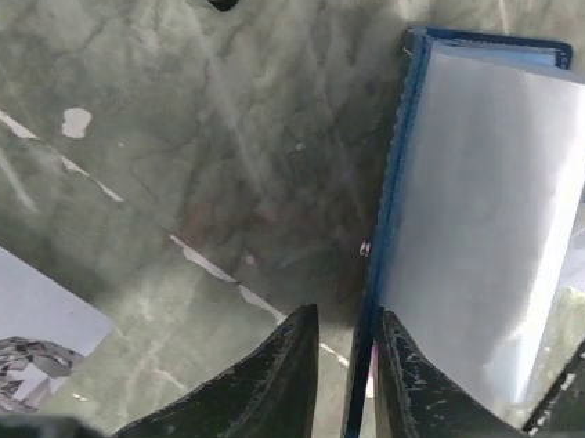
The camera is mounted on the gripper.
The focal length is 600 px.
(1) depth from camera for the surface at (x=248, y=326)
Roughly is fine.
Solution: Looks like 19 cm.
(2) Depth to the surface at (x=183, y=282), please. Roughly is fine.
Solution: Somewhere near 17 cm.
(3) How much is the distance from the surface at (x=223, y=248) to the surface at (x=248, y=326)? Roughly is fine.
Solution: Somewhere around 3 cm.
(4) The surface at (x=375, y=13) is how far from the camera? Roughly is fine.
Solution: 18 cm from the camera.
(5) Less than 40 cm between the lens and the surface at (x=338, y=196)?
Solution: Yes
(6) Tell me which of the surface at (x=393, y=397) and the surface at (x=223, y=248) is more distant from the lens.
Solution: The farther one is the surface at (x=223, y=248).
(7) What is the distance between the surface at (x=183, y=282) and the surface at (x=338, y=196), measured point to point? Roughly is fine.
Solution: About 5 cm.
